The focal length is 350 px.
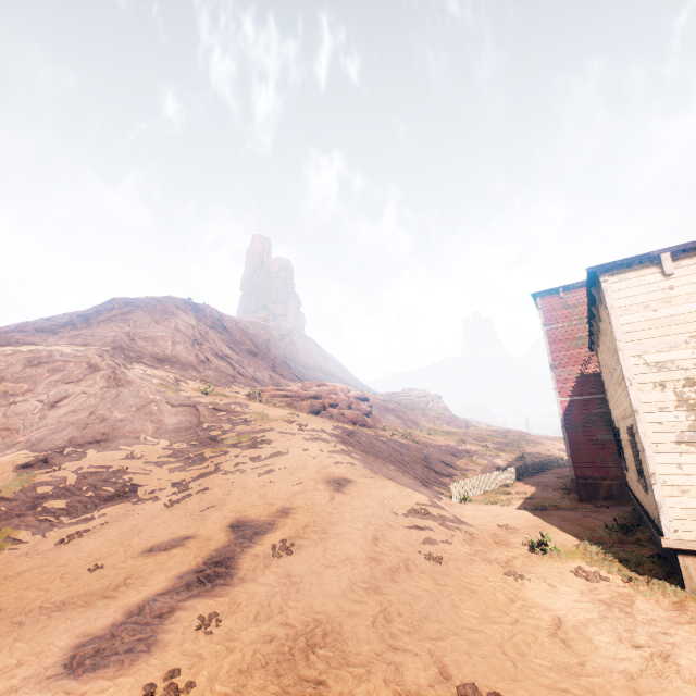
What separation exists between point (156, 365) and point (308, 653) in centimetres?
3079

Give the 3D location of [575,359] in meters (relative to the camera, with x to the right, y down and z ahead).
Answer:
(12.05, 0.60, 18.41)

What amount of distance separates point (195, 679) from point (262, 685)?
968 mm

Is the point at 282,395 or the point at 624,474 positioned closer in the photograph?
the point at 624,474

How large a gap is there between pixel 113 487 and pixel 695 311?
60.9 feet

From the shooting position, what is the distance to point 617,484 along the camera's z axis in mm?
16547

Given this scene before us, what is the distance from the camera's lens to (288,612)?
19.9 feet

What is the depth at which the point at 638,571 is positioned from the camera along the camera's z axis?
8.07m

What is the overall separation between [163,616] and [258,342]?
57.8 metres

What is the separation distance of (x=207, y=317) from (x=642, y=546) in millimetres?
47911

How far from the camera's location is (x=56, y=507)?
12086mm

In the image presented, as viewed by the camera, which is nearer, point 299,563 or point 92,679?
point 92,679

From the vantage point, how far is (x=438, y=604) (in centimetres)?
646

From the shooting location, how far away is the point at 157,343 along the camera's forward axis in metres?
35.4

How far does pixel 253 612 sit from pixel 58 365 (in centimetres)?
2368

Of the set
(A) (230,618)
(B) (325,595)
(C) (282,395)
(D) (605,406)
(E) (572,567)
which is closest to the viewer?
(A) (230,618)

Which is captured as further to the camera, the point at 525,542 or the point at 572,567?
the point at 525,542

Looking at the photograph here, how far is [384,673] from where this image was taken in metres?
4.64

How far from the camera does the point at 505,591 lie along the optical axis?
7.32m

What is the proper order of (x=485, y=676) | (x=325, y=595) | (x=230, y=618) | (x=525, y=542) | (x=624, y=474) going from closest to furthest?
1. (x=485, y=676)
2. (x=230, y=618)
3. (x=325, y=595)
4. (x=525, y=542)
5. (x=624, y=474)

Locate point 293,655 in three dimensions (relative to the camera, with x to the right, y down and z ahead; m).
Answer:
(-0.80, 4.45, 5.04)

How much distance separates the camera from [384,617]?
595 cm

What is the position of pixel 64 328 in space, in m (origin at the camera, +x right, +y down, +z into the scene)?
(-28.06, -1.89, 34.47)
